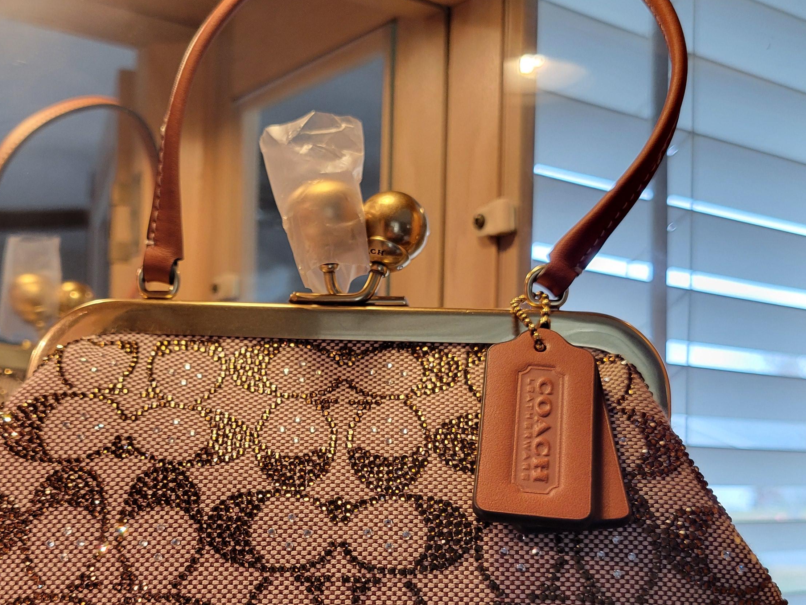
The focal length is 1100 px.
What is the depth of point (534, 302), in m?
0.308
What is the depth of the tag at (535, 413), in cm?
29.6
